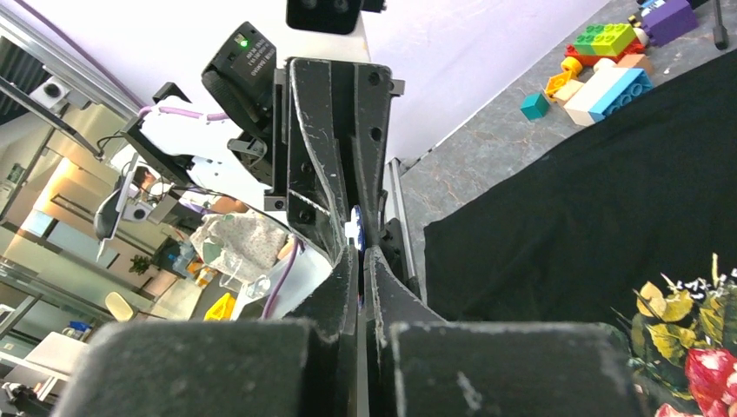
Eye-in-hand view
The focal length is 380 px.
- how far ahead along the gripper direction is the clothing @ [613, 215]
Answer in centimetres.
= 13.9
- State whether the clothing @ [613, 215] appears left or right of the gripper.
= right
